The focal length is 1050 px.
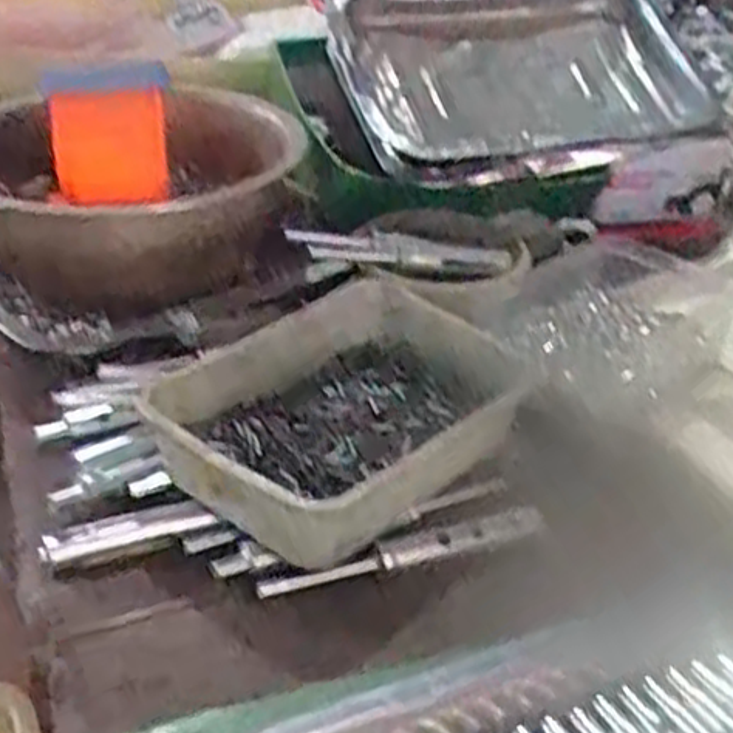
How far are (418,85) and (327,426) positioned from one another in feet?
1.064

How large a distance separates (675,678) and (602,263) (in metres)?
0.357

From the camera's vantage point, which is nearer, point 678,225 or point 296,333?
point 296,333

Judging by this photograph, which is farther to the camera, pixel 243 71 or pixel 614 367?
pixel 243 71

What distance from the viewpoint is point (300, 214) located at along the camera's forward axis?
2.375ft

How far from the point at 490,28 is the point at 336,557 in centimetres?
49.3

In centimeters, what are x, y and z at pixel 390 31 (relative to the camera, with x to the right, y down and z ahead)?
(1.8, -25.0, 79.5)

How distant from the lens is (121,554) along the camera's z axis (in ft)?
1.581

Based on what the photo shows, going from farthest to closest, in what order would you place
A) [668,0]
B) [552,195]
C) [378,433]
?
1. [668,0]
2. [552,195]
3. [378,433]

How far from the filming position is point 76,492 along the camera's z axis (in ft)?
1.648

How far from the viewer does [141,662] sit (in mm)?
436

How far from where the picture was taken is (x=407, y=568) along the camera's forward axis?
18.95 inches

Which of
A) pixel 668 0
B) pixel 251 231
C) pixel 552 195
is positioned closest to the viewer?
pixel 251 231

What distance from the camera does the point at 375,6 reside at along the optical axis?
2.560 feet

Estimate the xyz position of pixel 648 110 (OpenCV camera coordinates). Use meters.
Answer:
(0.204, -0.185, 0.766)

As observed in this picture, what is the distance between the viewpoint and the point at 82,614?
0.454 metres

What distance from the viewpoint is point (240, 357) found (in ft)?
1.763

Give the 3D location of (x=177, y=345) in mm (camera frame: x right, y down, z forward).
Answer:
(-109, -12, 609)

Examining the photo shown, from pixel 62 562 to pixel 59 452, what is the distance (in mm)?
84

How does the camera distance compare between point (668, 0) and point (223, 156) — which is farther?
point (668, 0)

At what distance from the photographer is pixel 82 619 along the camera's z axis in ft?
1.477

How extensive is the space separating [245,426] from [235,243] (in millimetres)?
190

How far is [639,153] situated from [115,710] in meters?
0.546
